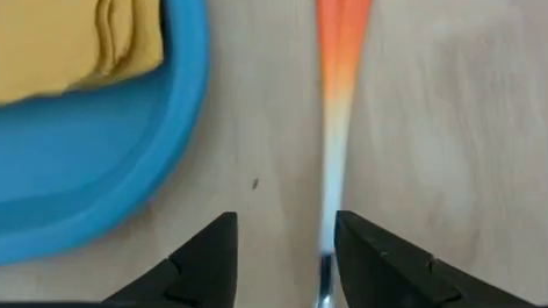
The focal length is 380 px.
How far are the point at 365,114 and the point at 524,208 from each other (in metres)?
0.062

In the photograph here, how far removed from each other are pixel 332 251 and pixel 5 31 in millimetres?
142

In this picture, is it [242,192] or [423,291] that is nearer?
[423,291]

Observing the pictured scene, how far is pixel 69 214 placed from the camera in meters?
0.118

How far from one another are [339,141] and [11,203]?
126mm

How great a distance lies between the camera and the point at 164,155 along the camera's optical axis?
0.117 meters

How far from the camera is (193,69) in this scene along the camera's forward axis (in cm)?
12.0

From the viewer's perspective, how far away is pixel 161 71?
0.451 feet

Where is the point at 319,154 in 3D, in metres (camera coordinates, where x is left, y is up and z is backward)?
(-0.016, 0.000, -0.136)

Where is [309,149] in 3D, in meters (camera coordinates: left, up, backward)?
(-0.012, 0.002, -0.137)

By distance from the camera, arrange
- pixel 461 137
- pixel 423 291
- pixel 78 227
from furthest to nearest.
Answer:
pixel 461 137 > pixel 78 227 > pixel 423 291

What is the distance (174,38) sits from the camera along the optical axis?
12.3 centimetres

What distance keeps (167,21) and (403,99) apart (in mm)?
88

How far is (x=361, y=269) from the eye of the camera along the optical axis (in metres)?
0.084

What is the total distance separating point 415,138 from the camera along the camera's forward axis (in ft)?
0.447

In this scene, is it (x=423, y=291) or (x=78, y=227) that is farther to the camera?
(x=78, y=227)

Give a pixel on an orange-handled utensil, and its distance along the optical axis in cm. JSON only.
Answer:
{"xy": [343, 20], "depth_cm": 14.1}

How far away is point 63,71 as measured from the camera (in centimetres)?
12.4
